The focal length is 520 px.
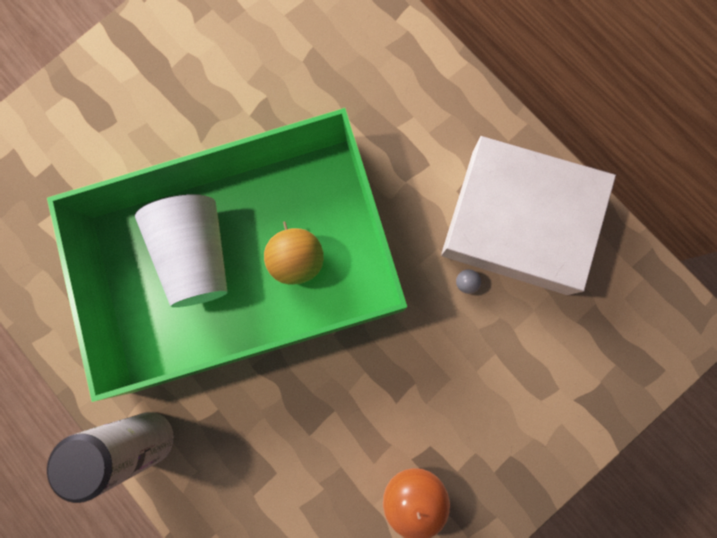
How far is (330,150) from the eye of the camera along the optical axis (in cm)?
57.5

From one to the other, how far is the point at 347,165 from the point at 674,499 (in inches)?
51.95

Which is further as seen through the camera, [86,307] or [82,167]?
[82,167]

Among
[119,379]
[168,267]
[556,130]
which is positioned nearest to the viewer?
[168,267]

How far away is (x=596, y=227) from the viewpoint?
0.507 m

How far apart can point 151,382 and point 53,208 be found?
0.194 metres

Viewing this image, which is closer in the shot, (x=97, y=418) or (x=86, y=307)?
(x=86, y=307)

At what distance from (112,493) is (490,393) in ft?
4.131

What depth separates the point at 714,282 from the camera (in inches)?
55.20

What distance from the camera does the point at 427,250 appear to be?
55.8 centimetres

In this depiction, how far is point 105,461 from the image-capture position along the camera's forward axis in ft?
1.355

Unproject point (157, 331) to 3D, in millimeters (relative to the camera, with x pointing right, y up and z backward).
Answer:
(-213, -66, -556)

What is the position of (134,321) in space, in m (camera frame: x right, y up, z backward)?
(-0.238, -0.056, -0.559)

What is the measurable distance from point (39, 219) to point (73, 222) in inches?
3.21

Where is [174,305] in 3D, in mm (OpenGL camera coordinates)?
(-179, -35, -510)

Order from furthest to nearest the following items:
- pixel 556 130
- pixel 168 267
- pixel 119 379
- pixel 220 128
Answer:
pixel 556 130, pixel 220 128, pixel 119 379, pixel 168 267

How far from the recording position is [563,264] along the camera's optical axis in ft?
1.651

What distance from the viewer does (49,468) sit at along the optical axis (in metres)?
0.413

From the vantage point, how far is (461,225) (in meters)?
0.512

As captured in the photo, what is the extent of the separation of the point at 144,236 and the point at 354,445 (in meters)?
0.294

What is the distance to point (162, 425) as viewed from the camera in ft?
1.721

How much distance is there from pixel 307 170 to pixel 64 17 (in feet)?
4.811
